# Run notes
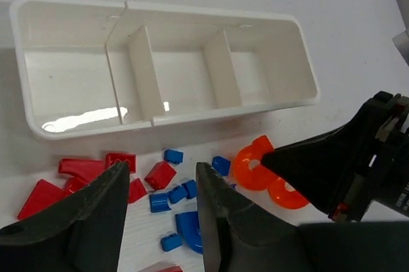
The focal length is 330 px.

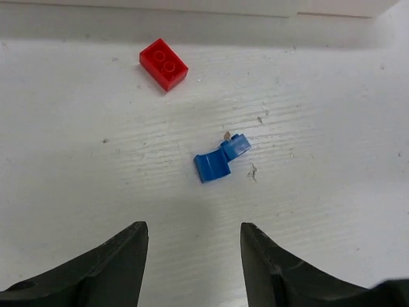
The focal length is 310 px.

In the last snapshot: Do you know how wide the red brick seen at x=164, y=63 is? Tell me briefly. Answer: Close to 2.6 cm.
